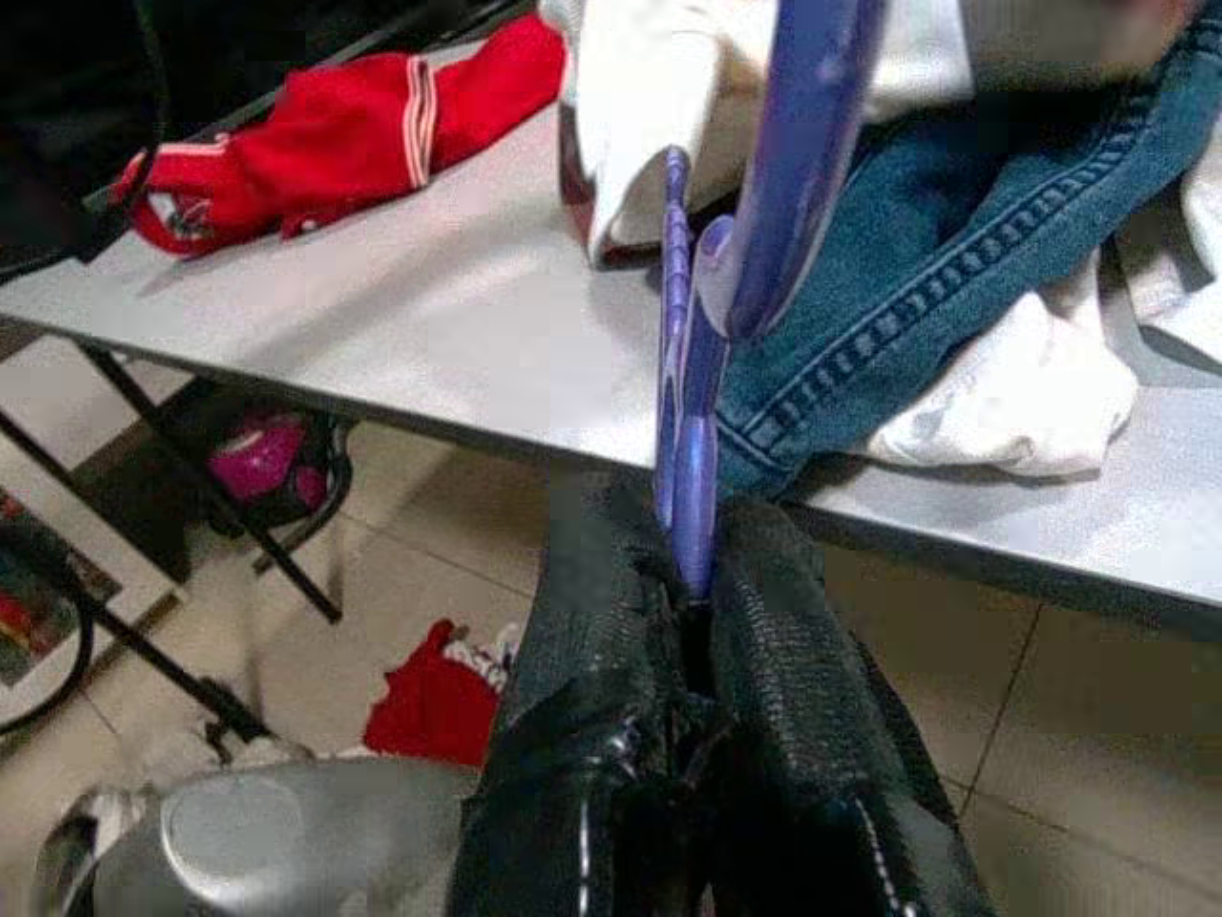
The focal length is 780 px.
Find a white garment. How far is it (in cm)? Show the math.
Location: (1033, 402)
Edges: (972, 343), (1083, 471)
Apparent span = √((1083 − 972)² + (471 − 343)²) = 169 px
Physical span ≈ 4.0 cm
Distance = focal length × physical span / apparent span = 780 × 4.0 / 169 = 18.5 cm
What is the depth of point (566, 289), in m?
0.38
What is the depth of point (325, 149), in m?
0.60
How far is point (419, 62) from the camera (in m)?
0.63
